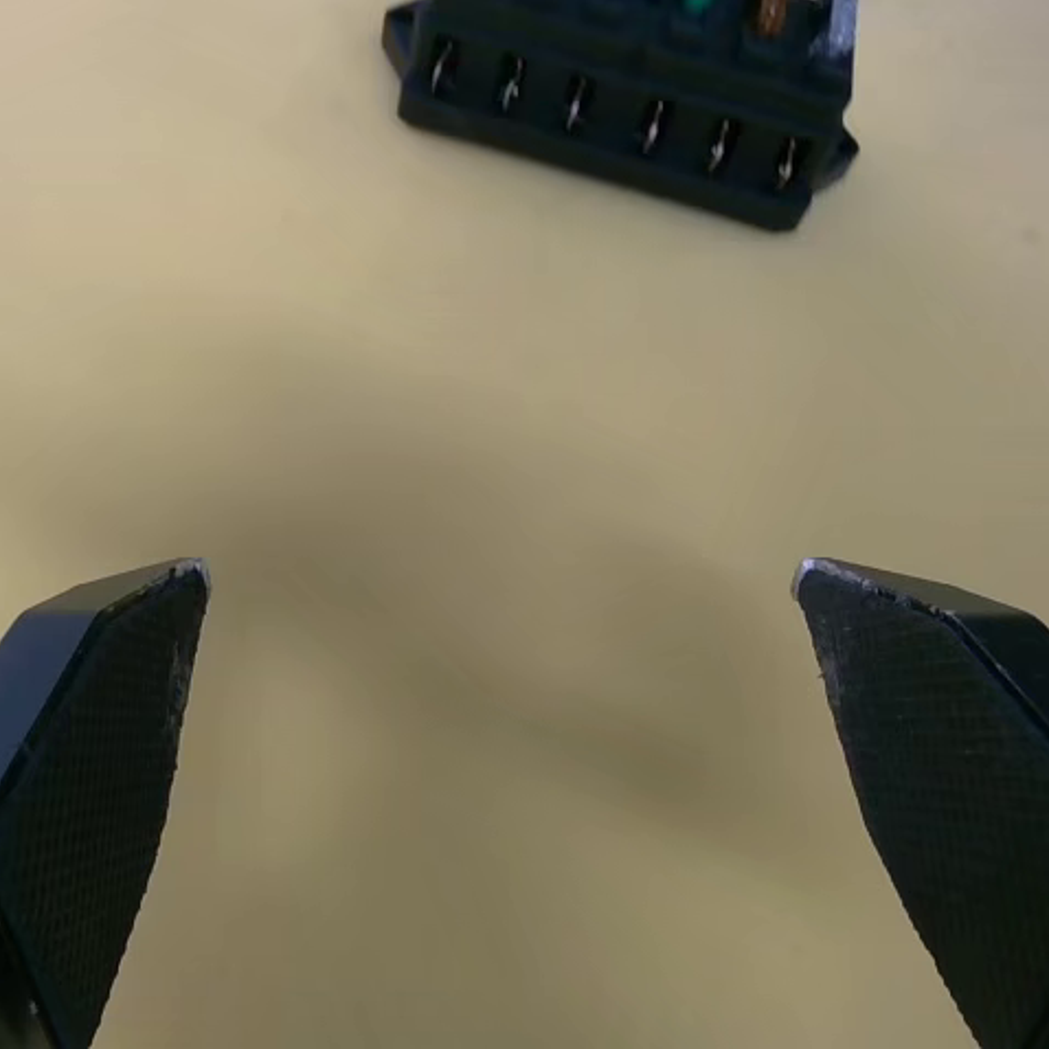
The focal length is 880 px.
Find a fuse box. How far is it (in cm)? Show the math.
Position in the image: (628, 102)
Edge pixels: (398, 113), (843, 113)
Span in pixels = 843 - 398 = 445 px
Real span ≈ 9.8 cm
Depth = focal length × real span / span in pixels = 880 × 9.8 / 445 = 19.4 cm
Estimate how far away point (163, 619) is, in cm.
8.7
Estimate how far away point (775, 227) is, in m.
0.206
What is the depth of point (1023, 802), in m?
0.066
